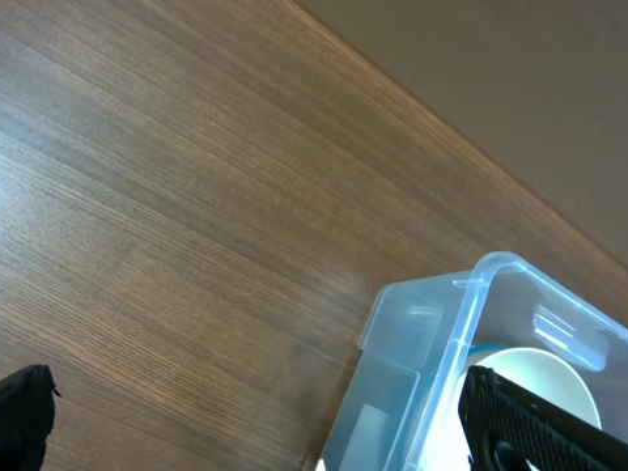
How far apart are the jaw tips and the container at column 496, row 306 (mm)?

I'd put it at 310 millimeters.

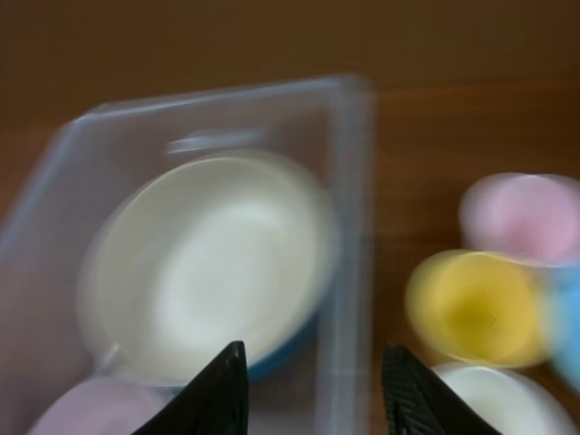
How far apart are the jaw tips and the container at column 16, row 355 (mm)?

I'd put it at 443 millimeters.

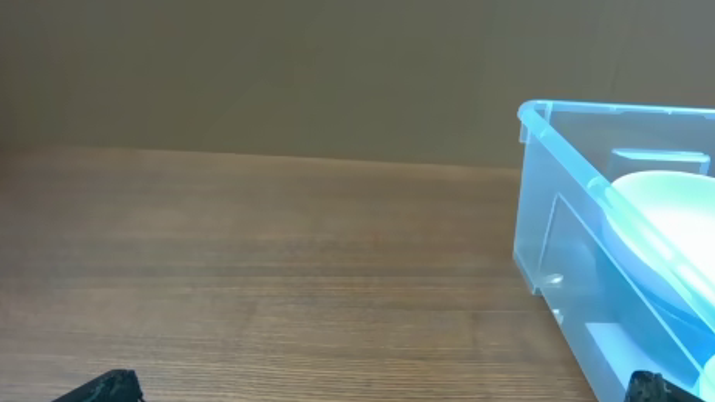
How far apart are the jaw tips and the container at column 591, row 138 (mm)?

I'd put it at 388 millimeters.

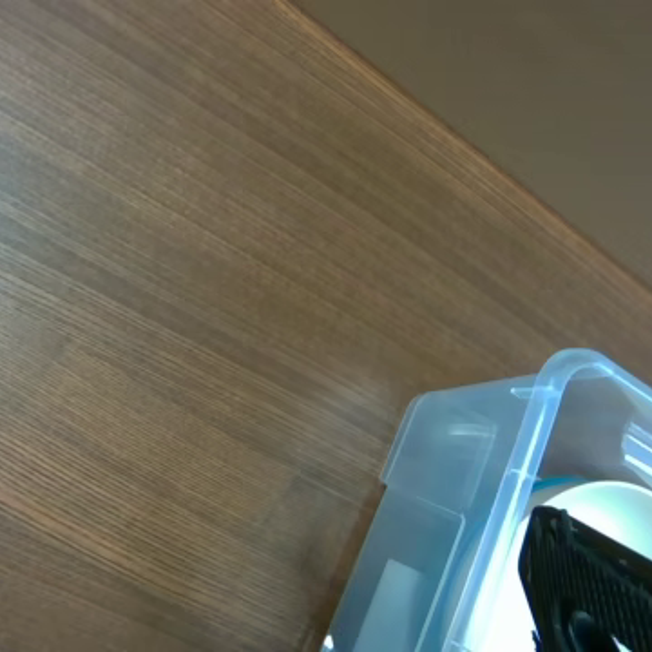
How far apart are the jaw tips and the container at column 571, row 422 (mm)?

I'd put it at 308 millimeters.

